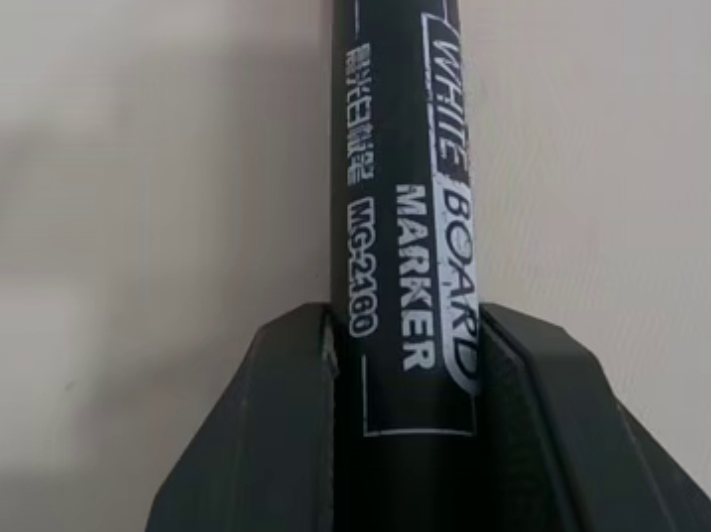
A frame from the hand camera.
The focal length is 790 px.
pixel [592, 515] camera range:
0.061 metres
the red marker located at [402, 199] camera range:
0.093 metres
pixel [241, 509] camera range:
0.062 metres
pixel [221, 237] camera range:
0.112 metres
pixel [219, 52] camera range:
0.125 metres
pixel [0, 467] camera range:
0.097 metres
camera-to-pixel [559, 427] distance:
0.067 metres
